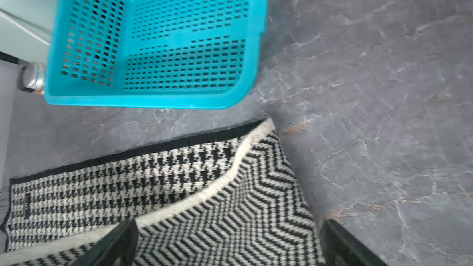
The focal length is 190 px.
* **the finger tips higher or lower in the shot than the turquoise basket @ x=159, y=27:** lower
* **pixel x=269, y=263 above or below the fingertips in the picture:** below
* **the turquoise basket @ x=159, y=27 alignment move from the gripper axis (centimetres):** left: 13.4 / up: 7.3
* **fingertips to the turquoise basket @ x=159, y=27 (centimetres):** 36.1
